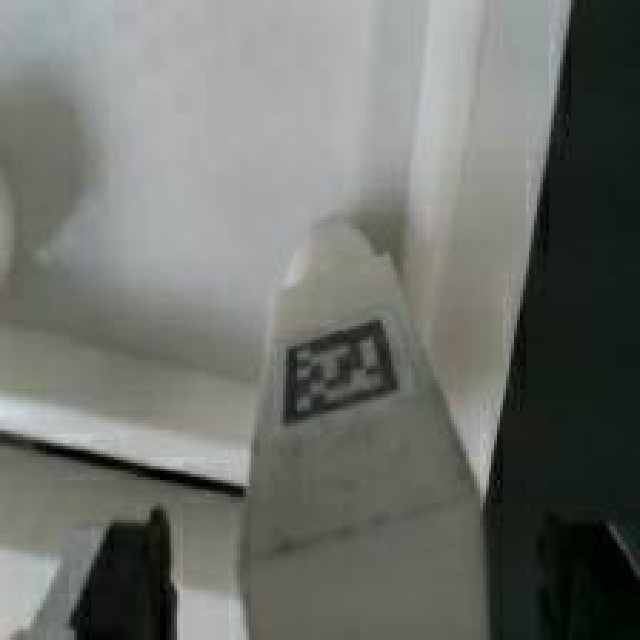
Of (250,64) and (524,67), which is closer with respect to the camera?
(524,67)

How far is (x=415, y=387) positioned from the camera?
77mm

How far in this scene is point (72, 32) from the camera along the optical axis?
5.08 inches

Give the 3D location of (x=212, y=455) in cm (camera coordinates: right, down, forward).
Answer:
(-3.1, 2.2, 12.7)

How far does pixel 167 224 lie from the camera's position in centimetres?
14.0

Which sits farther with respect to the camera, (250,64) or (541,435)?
(541,435)

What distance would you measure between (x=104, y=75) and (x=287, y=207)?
5.7 centimetres

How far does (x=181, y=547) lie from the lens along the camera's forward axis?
140 mm

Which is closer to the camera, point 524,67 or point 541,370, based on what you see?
point 524,67

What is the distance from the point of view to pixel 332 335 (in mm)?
95

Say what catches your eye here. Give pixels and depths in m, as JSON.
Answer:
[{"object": "leg", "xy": [350, 401], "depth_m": 0.077}]

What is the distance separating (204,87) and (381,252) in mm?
61

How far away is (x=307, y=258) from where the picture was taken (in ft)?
0.445

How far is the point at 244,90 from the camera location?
13.4cm

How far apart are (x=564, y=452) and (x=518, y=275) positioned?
0.065 meters

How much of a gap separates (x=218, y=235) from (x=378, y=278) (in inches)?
2.22

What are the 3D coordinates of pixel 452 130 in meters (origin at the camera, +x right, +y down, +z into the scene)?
(0.031, -0.026, 0.111)

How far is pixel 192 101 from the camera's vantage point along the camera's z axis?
134 millimetres
